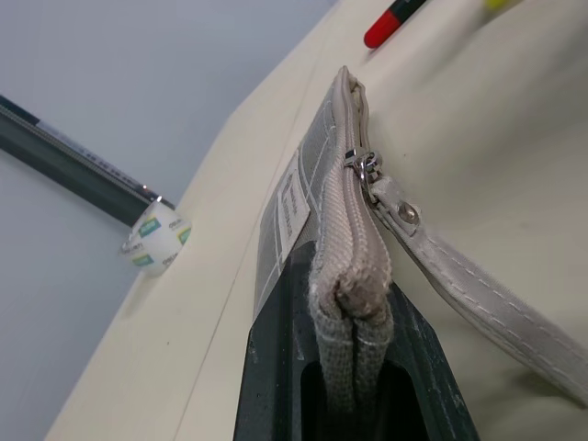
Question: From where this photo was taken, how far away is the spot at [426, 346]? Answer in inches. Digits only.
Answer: 2.5

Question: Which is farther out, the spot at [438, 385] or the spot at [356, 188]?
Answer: spot at [356, 188]

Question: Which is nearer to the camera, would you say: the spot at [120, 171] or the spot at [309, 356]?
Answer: spot at [309, 356]

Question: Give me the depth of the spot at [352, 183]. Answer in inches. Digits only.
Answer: 3.4

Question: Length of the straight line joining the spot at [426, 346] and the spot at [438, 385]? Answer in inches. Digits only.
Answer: 0.3

